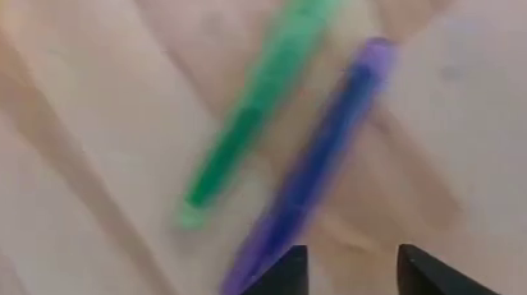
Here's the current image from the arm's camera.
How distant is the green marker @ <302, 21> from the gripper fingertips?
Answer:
0.074 metres.
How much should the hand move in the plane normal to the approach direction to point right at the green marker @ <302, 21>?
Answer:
Left by 0.016 metres, up by 0.061 metres.
